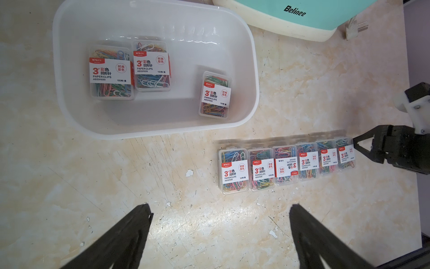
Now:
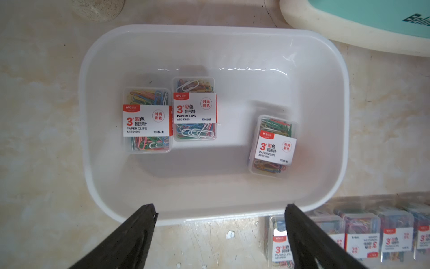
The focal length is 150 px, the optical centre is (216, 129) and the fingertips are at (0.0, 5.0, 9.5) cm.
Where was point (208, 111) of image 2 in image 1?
[162, 65]
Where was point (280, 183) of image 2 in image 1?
[223, 122]
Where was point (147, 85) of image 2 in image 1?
[111, 45]
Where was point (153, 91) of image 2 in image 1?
[116, 51]
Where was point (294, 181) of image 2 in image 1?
[232, 119]
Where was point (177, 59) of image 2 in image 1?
[134, 28]
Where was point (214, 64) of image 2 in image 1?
[167, 36]
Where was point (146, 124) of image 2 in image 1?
[110, 74]
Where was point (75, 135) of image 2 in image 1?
[38, 90]
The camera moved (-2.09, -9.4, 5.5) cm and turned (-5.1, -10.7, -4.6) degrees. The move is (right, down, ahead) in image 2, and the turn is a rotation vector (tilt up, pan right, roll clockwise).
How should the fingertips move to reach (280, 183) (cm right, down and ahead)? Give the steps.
In image 1: (223, 122)
Lens distortion: small
With the camera's turn undone = (223, 122) rotated by (5.1, 10.7, 4.6) degrees = (253, 110)
Shift in y = 110 - 183 = -73 px
Pixels from centre = 110 - 129 = -19 px
Depth = (focal length * move down - pixels from centre * move ahead) / shift = (150 * (-9.4) - (-19) * 5.5) / (-73) = (-1410 - (-104.5)) / (-73) = -1305.5 / (-73) = 17.9 cm
Right of the camera ≈ 7.6 cm
Down from the camera ≈ 6.0 cm
From the fingertips = (right, down, depth) - fingertips = (7.6, 6.0, 17.9) - (0.0, 5.0, 9.5) = (7.6, 1.0, 8.4) cm
Would the fingertips close on that exact spot? no
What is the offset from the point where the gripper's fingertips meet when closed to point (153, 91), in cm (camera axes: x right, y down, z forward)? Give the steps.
In image 1: (116, 51)
Lens distortion: small, but non-square pixels can throw off triangulation
Estimated depth ≈ 16.6 cm
Right of the camera ≈ -6.9 cm
Down from the camera ≈ -4.0 cm
From the fingertips = (right, down, depth) - fingertips = (-6.9, -4.0, 16.6) - (0.0, 5.0, 9.5) = (-6.9, -9.0, 7.1) cm
Would the fingertips close on that exact spot? no
